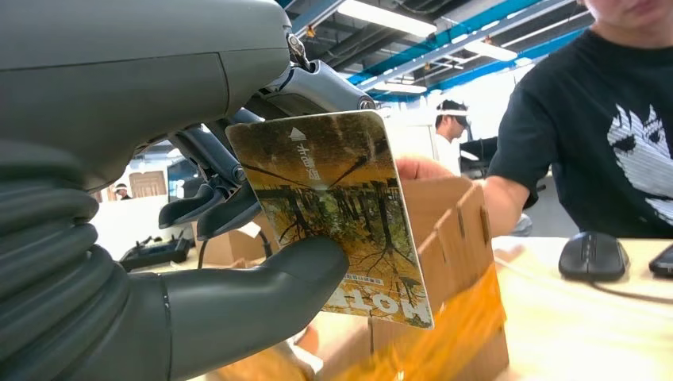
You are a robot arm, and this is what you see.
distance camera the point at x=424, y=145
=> It's about 28 in away.
